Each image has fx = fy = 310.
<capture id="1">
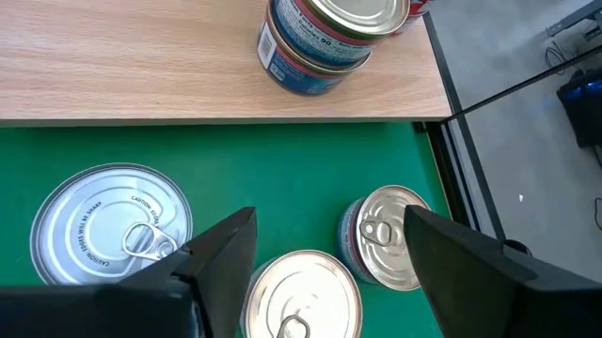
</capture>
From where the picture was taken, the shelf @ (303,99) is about 25.4 cm away.
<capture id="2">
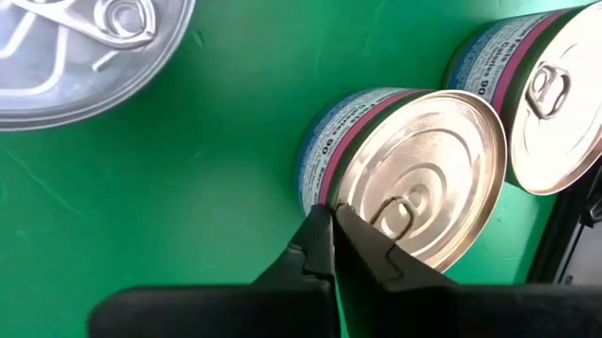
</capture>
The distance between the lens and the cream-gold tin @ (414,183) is 12.0 cm.
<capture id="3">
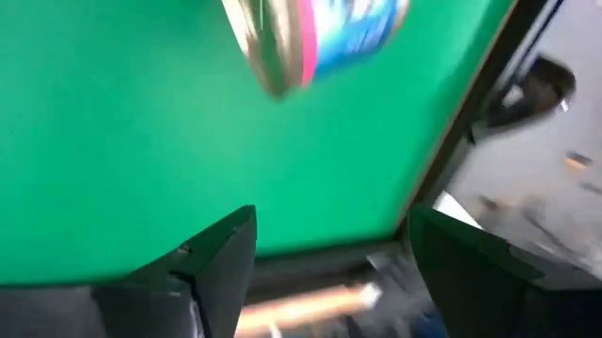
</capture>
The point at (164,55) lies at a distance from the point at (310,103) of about 8.8 cm.
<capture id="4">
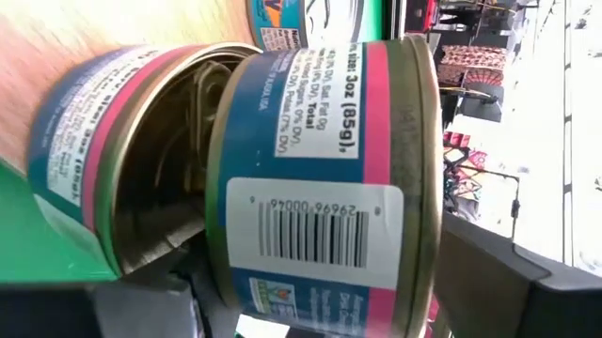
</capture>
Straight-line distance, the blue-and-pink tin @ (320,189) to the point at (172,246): 5.7 cm.
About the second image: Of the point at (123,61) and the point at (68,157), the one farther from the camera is the point at (68,157).
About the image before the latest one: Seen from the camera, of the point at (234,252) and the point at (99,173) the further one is the point at (99,173).
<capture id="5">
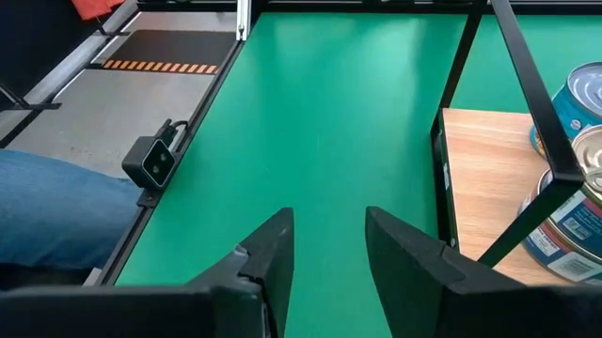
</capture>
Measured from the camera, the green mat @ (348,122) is 41.5 cm away.
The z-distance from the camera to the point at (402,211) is 32.1 cm.
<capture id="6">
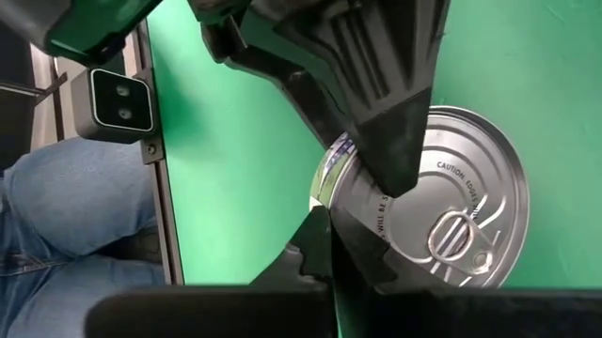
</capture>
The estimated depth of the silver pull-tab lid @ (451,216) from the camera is 11.7 cm.
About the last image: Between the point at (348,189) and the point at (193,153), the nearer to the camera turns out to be the point at (348,189).
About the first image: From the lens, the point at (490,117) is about 183.9 cm away.
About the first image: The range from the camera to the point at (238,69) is 23.8 cm.
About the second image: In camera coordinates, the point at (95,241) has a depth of 11.6 cm.
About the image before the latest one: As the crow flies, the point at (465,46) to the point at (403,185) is 15.1 cm.
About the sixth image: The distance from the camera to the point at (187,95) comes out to 23.1 cm.
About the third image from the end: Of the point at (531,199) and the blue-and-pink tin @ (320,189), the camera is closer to the blue-and-pink tin @ (320,189).
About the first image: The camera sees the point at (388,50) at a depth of 31.1 cm.
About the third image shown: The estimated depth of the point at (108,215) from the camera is 20.2 cm.
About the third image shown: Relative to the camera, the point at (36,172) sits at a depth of 16.9 cm.
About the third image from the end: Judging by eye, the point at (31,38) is 7.5 cm from the camera.
